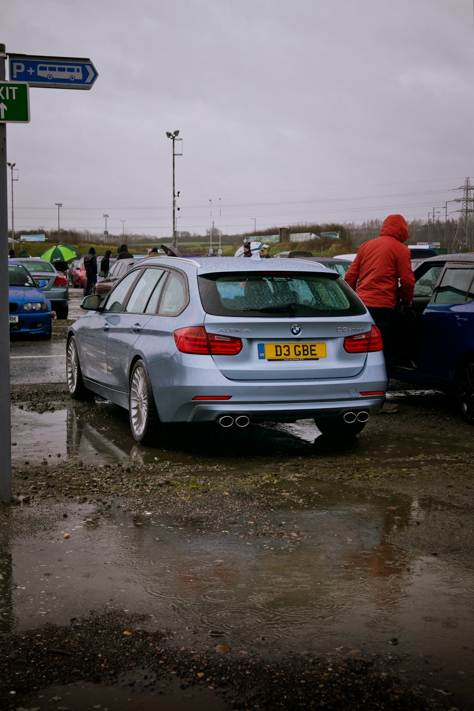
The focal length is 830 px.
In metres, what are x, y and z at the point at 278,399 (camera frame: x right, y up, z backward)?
(0.31, -0.34, -6.34)

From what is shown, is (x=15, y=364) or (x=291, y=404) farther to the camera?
(x=15, y=364)

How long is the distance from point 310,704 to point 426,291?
7.25m

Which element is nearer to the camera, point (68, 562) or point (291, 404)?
point (68, 562)

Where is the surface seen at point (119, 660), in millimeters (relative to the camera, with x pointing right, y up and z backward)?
(-432, -1119, -3049)

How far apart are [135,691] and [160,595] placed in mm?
873

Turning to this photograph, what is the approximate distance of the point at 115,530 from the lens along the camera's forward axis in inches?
184

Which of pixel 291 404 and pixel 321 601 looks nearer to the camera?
pixel 321 601

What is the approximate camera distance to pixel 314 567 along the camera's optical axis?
407 cm

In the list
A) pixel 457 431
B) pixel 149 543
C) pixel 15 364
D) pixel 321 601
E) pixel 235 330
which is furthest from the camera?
pixel 15 364

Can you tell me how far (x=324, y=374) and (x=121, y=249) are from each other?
17.4m

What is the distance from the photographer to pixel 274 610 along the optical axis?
3.53 metres

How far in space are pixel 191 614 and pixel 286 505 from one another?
1742 mm

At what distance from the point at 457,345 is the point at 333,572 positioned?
4641 mm

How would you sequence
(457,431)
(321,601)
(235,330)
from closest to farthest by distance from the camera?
(321,601), (235,330), (457,431)

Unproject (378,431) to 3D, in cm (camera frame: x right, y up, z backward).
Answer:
(132, -72, -780)

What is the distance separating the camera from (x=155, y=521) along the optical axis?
4820mm

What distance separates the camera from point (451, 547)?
4.36 metres

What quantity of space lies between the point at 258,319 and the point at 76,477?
5.89ft

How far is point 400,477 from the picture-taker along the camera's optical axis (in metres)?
5.92

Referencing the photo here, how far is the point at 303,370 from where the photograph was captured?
644cm

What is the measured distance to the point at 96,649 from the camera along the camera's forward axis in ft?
10.3

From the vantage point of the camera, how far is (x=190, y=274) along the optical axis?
6785mm
